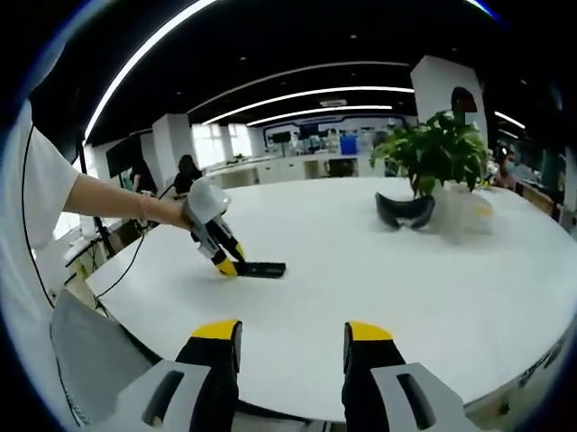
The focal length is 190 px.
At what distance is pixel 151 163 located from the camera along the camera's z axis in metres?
3.075

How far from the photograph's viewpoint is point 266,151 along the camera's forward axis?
15.940 ft

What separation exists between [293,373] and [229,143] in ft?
16.970

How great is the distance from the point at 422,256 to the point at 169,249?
29.11 inches

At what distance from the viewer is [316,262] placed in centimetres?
39.3

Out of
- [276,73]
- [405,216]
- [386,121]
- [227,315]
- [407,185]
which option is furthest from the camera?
[386,121]

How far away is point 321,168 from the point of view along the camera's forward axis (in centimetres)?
326.6

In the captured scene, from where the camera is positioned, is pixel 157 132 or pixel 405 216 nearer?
pixel 405 216

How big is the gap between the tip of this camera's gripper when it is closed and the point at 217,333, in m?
0.066

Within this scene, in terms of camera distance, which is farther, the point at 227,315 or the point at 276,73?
the point at 276,73

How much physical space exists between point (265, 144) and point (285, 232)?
4.984 meters

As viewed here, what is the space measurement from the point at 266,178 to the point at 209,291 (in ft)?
8.462

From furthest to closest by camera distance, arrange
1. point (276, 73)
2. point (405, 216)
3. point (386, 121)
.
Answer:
point (386, 121)
point (276, 73)
point (405, 216)

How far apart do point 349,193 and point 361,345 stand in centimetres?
77.2

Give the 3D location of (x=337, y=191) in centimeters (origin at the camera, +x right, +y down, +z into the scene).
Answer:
(22.0, -17.5, 84.9)

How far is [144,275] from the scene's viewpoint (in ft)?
1.391

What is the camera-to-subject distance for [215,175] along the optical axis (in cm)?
289.5

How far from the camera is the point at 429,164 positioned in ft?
1.149

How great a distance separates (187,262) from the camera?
466mm

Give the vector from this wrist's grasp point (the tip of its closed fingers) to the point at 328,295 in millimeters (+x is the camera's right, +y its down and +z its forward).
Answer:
(53, 56, 173)

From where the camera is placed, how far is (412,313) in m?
0.223

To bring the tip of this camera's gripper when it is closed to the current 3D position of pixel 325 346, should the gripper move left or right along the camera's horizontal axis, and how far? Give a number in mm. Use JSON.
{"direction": "right", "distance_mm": 35}

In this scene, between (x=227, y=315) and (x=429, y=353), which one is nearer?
(x=429, y=353)

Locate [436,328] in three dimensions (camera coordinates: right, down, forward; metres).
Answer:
(0.210, 0.143, 0.182)

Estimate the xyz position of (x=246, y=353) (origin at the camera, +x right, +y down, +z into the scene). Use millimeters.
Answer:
(-60, 172, 218)

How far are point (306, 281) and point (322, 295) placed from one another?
0.049 meters

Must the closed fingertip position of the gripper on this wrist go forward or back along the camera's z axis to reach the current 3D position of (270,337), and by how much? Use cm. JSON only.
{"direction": "forward", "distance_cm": 11.4}
